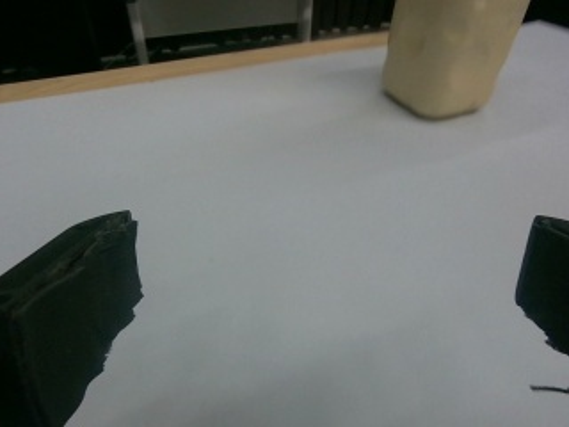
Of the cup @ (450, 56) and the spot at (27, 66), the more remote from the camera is the spot at (27, 66).
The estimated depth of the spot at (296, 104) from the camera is 35.8 cm.
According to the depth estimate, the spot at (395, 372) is 16.9 cm from the camera.
